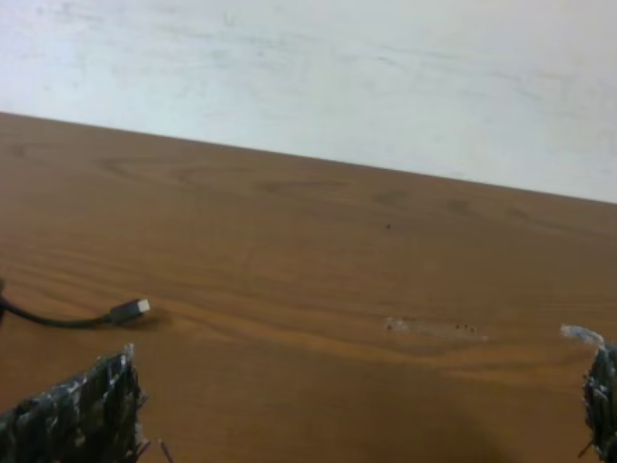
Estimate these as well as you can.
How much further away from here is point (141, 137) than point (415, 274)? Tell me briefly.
Looks like 21.4 centimeters.
